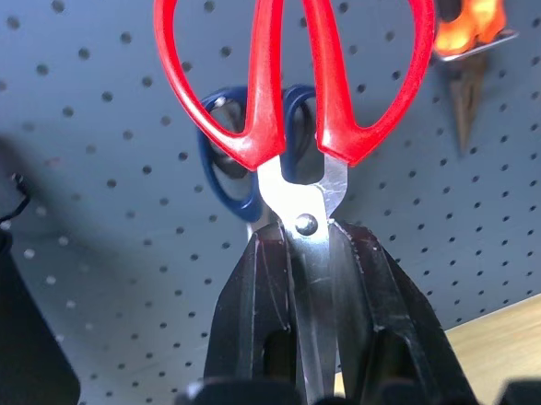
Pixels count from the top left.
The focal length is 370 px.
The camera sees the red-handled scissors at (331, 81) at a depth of 4 inches.
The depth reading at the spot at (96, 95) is 8 inches.
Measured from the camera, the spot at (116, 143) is 9 inches away.
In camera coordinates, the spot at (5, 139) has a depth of 8 inches.
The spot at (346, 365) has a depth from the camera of 3 inches.
